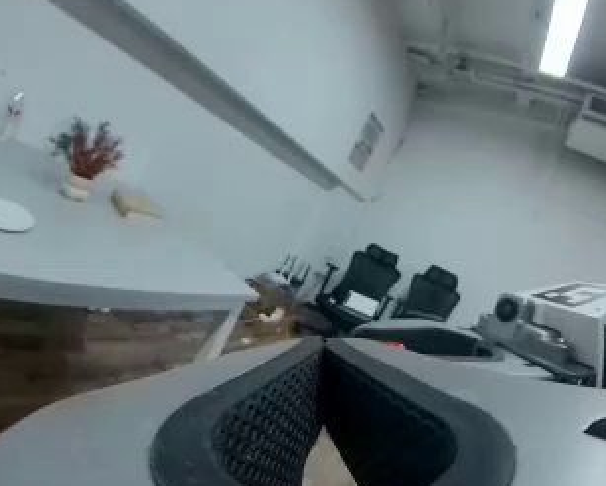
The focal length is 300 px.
Ranking pixel column 563, row 16 and pixel column 366, row 283 by distance from the camera, which comes out farther?
Answer: Pixel column 366, row 283 sits farther back.
Determine whether pixel column 387, row 164 is positioned at a distance of less than 8.3 ft from the camera.
Answer: No.
Work out how far pixel column 417, row 277 is from the camera's viewpoint. Measure in feet.
Answer: I'd say 9.3 ft.
What is the distance between pixel column 306, row 180 and pixel column 549, row 313, measured point to point? Measure in feet.
Answer: That's roughly 8.3 ft.
Could you check which is nearer to the camera, pixel column 306, row 180 or pixel column 322, row 232?
Answer: It's pixel column 306, row 180.
What's the 3D distance pixel column 366, row 283 to pixel column 563, row 16? Measure in feet.
Answer: Somewhere around 8.6 ft.
Give me the direct distance from pixel column 322, row 232 to pixel column 417, row 277. Measure in feet.
Answer: Best guess: 3.5 ft.
Say the depth of pixel column 549, row 313. Measure in feet.
Answer: Around 0.6 ft.
